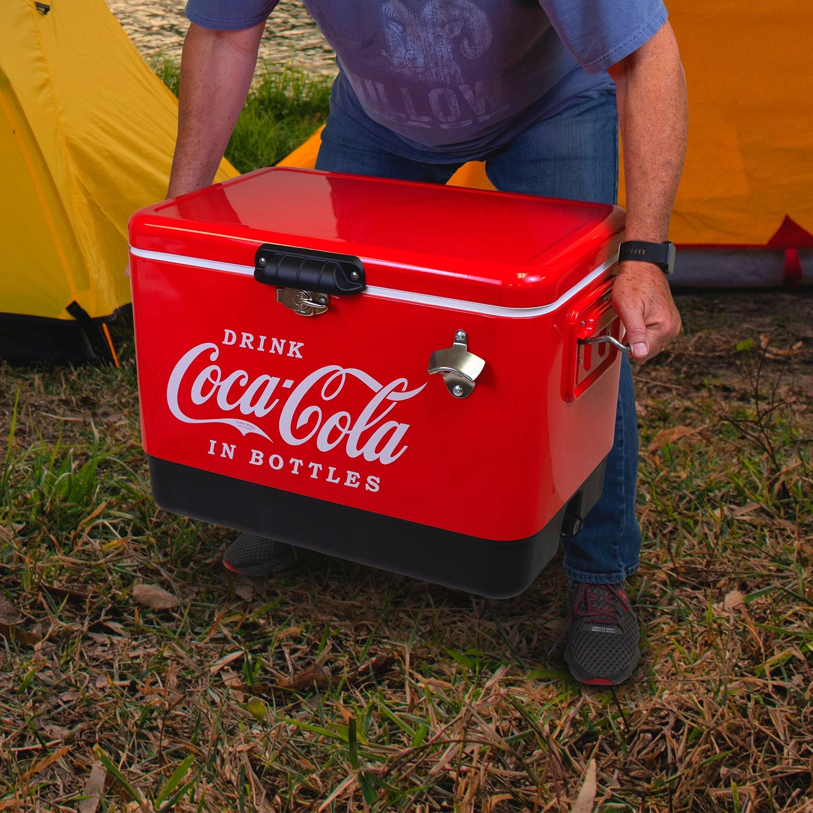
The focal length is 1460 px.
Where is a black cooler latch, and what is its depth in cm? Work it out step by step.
Pixel: (307, 276)
Endpoints: (254, 268), (366, 284)
Size in pixels = sqrt((366 - 254)^2 + (284 - 268)^2) = 113 px
Actual size: about 14.6 cm
Depth = focal length * actual size / size in pixels = 1460 * 14.6 / 113 = 188.6 cm
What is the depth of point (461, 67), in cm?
208.5
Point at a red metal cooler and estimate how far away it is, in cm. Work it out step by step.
Pixel: (381, 367)
Endpoints: (137, 314), (613, 420)
Size in pixels = sqrt((613 - 137)^2 + (420 - 314)^2) = 488 px
Actual size: about 65.3 cm
Depth = focal length * actual size / size in pixels = 1460 * 65.3 / 488 = 195.4 cm
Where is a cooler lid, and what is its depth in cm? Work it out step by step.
Pixel: (393, 232)
Endpoints: (137, 212), (613, 253)
Size in pixels = sqrt((613 - 137)^2 + (253 - 212)^2) = 478 px
Actual size: about 64.1 cm
Depth = focal length * actual size / size in pixels = 1460 * 64.1 / 478 = 195.8 cm
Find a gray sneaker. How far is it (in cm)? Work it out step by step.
Pixel: (601, 633)
Endpoints: (594, 584), (607, 684)
Size in pixels = sqrt((607 - 594)^2 + (684 - 584)^2) = 101 px
Actual size: about 15.6 cm
Depth = focal length * actual size / size in pixels = 1460 * 15.6 / 101 = 225.5 cm
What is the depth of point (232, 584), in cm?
242.4
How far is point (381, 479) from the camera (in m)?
1.96
